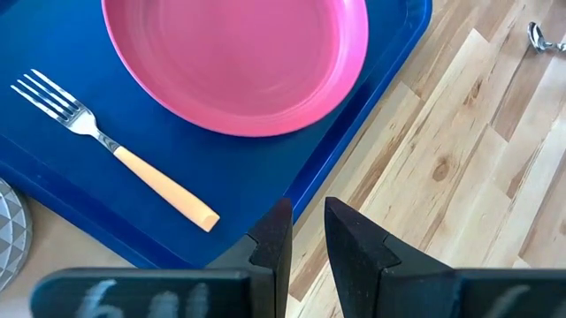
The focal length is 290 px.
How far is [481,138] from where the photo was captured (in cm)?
37.9

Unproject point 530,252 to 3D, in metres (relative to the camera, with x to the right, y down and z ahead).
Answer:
(0.328, 0.122, 0.380)

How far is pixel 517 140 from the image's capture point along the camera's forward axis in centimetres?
39.5

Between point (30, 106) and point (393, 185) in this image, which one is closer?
point (30, 106)

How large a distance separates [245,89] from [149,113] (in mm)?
95

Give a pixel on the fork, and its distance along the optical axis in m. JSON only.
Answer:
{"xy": [115, 151], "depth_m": 0.253}

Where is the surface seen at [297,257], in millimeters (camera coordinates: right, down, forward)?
(13, 100, 298)

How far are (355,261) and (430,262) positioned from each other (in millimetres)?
18

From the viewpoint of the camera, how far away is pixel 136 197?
0.262 m

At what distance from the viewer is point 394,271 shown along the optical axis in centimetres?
5.6

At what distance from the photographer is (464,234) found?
1.168 feet

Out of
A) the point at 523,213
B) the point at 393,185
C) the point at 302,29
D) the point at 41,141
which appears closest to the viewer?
the point at 41,141

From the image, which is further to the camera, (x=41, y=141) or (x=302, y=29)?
(x=302, y=29)

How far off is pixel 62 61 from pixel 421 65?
39.5 centimetres

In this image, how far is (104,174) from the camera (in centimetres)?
25.7

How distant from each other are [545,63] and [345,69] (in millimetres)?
352

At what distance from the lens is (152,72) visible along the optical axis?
0.823 feet

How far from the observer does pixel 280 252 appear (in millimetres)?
65
